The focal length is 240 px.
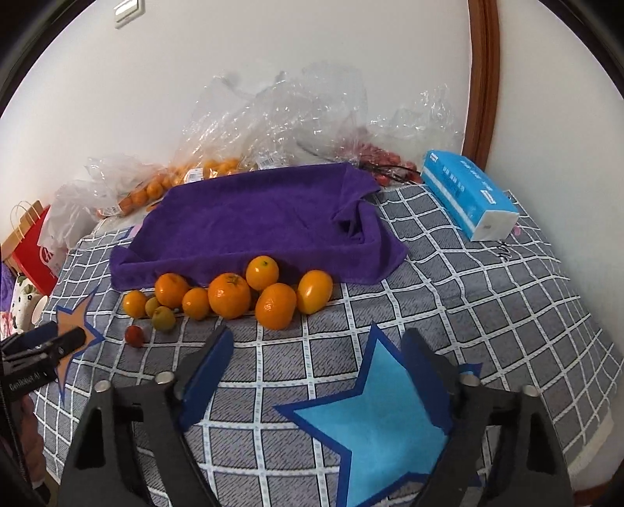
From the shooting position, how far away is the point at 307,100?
0.32 meters

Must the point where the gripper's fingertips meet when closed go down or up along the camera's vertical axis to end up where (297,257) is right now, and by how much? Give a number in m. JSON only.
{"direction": "up", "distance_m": 0.044}

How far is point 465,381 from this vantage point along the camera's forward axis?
0.214 ft

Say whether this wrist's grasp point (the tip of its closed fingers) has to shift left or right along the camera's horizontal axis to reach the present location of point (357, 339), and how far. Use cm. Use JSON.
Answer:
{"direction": "right", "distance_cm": 3.4}

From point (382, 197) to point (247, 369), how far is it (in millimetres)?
295

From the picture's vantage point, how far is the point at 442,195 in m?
0.31

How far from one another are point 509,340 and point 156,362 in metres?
0.35

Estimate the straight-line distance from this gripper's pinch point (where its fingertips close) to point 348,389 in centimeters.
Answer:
7.6

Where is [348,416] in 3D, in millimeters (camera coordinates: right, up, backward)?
(23, -112, -152)

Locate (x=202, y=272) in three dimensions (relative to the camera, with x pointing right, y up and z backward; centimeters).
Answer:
(-12.4, -0.7, -23.9)

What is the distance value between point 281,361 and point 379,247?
141 millimetres

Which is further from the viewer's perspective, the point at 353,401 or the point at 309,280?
the point at 309,280

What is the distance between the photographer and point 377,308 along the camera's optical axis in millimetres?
215

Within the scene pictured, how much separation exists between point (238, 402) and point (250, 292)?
0.10 m

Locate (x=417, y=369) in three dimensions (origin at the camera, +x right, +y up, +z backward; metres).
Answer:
(0.041, -0.043, -0.087)

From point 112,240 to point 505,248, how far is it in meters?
0.67

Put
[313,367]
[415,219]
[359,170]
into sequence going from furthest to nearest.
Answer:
[359,170], [415,219], [313,367]

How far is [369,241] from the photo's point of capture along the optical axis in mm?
243

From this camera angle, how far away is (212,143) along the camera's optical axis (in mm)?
401

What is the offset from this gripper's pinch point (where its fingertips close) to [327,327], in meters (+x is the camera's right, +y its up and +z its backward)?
(0.008, -0.019, -0.080)

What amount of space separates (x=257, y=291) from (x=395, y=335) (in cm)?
13.4

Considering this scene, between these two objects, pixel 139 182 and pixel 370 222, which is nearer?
pixel 370 222

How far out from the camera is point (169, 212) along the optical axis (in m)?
0.34

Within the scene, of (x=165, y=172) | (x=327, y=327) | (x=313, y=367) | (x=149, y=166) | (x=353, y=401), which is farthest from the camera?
(x=165, y=172)

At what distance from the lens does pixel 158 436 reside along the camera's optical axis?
0.134ft

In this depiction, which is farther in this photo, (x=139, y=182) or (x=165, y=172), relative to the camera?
(x=165, y=172)

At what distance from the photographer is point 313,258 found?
0.768 ft
